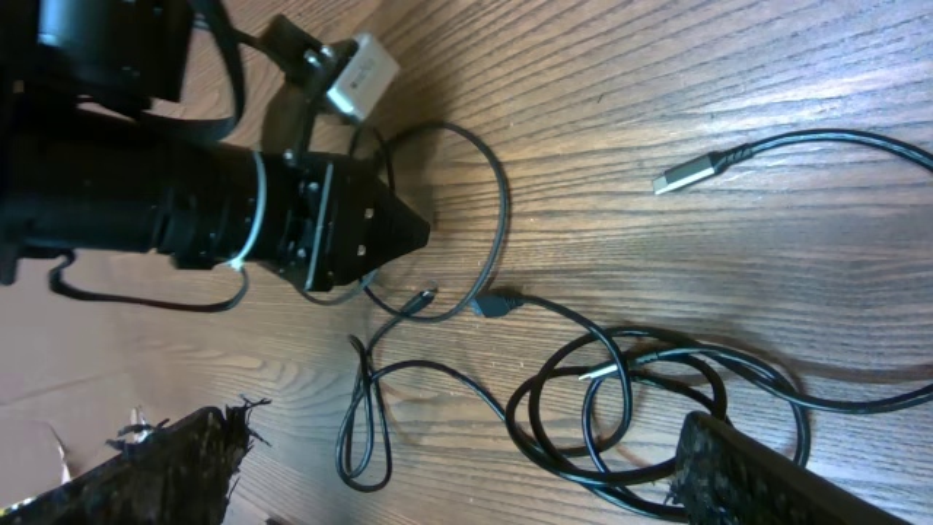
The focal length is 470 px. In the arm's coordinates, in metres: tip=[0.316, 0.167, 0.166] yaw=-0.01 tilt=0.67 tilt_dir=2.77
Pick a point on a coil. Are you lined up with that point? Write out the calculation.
Coil: pixel (658, 394)
Going straight down, the gripper lands at: (676, 272)
Offset right in the image ≈ -0.002 m
Offset up in the image ≈ -0.067 m
Image right, in the arm's axes = (cos(yaw), sin(yaw)) = (cos(-0.01), sin(-0.01)) = (1.000, -0.010)
Image up, in the arm's axes = (-sin(yaw), cos(yaw)) = (0.010, 1.000)
Move = offset right × image right + offset up × image up = -0.002 × (1.000, -0.010) + (-0.067) × (0.010, 1.000) = (-0.003, -0.067) m
Goal = tip + move = (0.316, 0.167) + (-0.003, -0.067) = (0.313, 0.100) m
Distance to move = √((-0.003)² + (-0.067)²) = 0.067 m
Lined up (within 0.02 m)? 0.067 ≥ 0.02, so no
